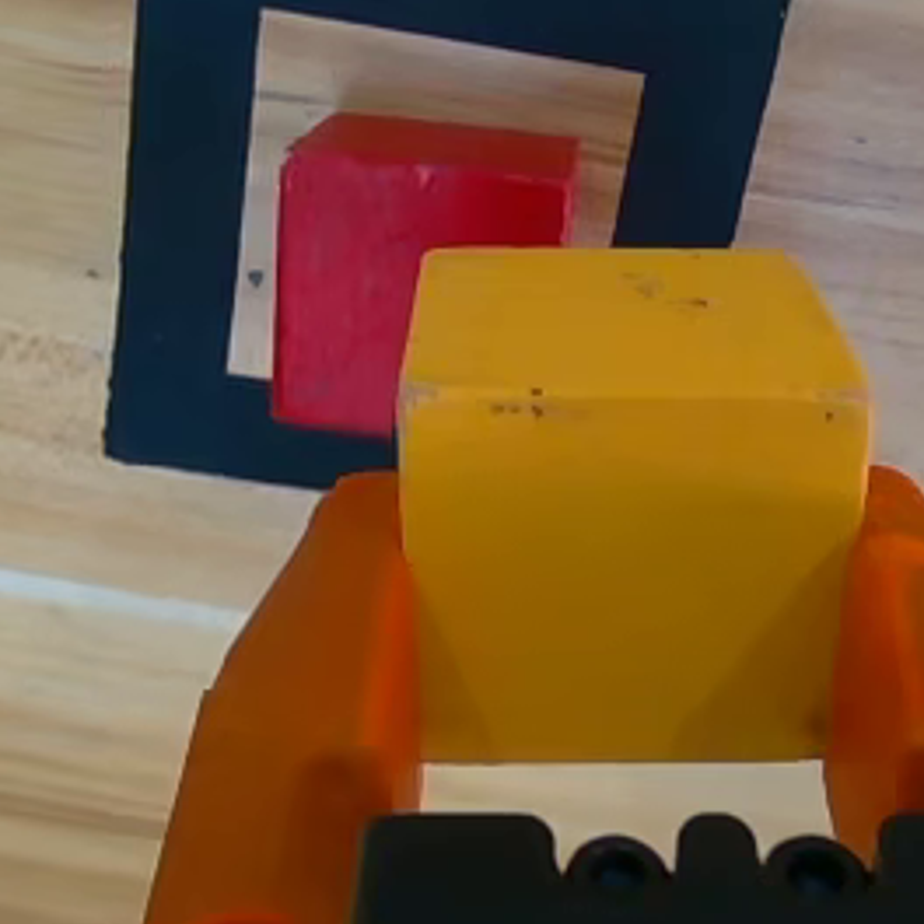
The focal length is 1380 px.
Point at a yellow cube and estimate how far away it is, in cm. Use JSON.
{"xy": [635, 428], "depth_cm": 12.0}
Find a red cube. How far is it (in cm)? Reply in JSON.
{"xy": [376, 190], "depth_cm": 18.7}
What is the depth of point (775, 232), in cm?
22.9
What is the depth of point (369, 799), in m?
0.100
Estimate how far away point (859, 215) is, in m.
0.227
